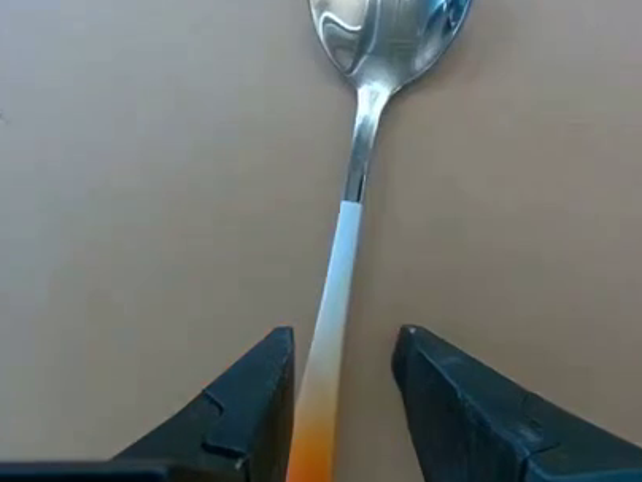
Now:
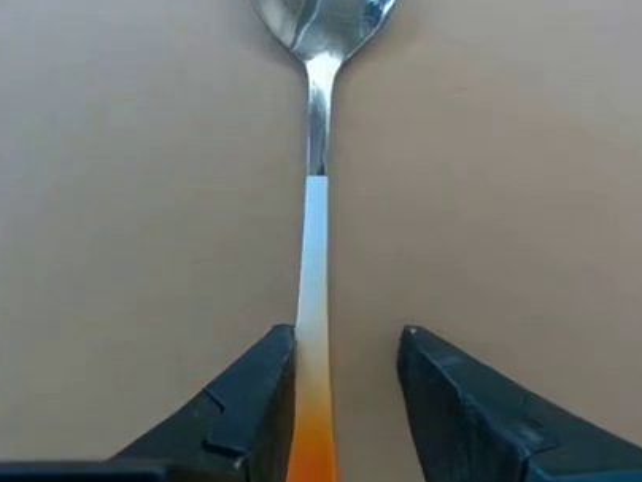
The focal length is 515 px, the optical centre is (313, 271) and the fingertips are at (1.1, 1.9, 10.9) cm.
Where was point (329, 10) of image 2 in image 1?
[387, 36]
